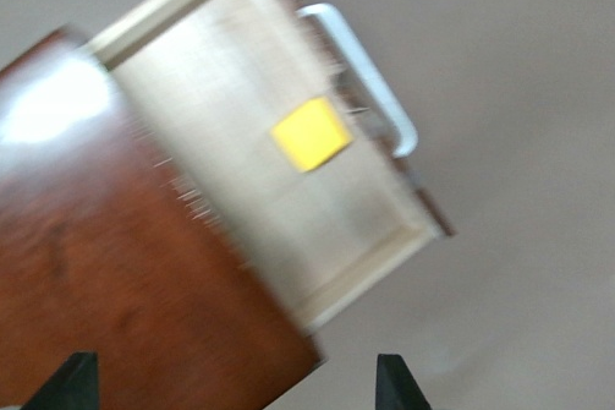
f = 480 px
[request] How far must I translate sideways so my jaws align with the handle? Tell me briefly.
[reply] Close to 13.1cm to the right.
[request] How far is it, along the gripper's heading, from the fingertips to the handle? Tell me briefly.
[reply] Roughly 30.4cm ahead of the tips.
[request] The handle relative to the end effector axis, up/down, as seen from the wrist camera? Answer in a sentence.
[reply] Offset is 10.7cm up.
